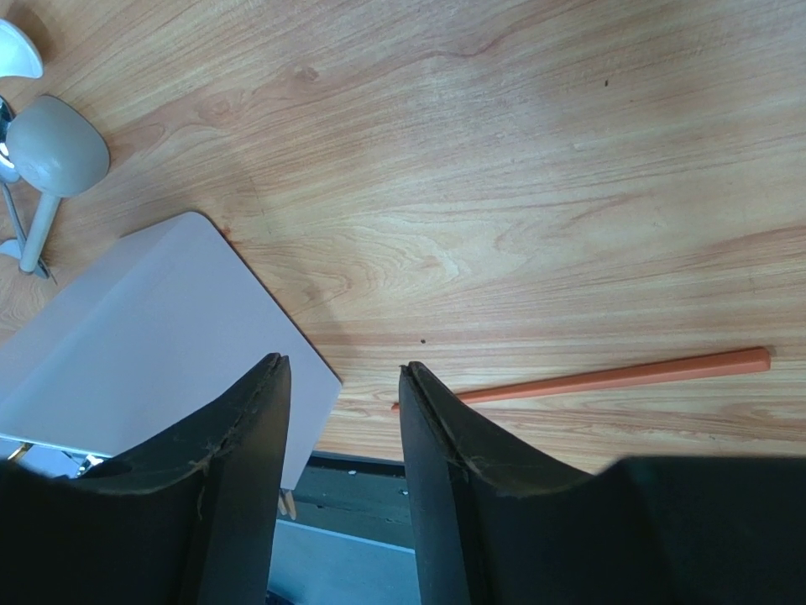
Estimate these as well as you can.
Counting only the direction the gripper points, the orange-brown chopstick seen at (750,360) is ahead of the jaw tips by 1in.
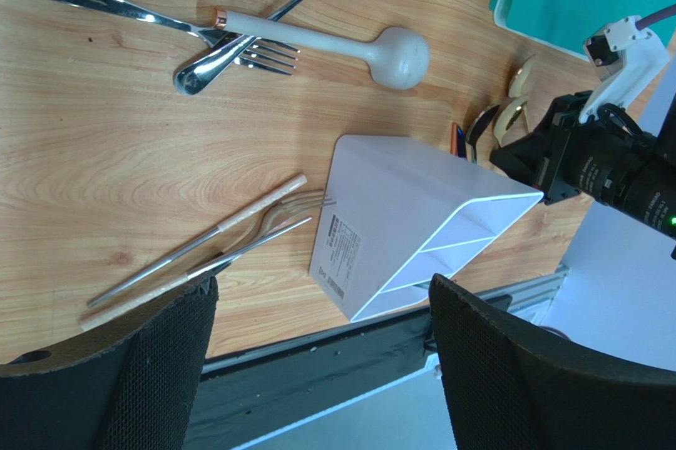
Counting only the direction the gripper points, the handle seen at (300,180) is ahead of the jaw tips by 6in.
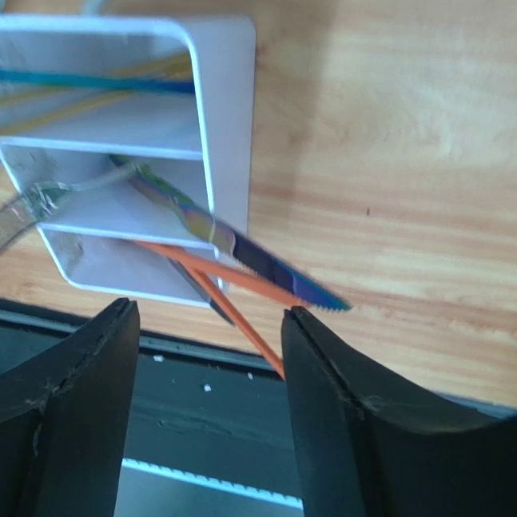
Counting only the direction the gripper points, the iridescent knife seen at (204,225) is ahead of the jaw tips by 3in.
